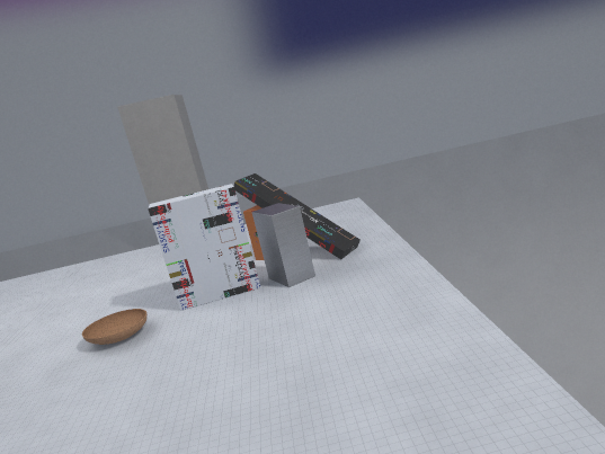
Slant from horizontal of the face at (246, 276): 90°
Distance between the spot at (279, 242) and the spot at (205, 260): 4.5 inches
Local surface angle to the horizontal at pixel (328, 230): 34°
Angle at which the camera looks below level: 14°
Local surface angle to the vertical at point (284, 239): 0°
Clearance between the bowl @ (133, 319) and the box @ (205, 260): 1.9 inches
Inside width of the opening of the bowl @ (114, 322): 3.4 inches
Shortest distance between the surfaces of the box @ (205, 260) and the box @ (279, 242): 0.7 inches
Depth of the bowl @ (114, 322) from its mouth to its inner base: 0.7 inches
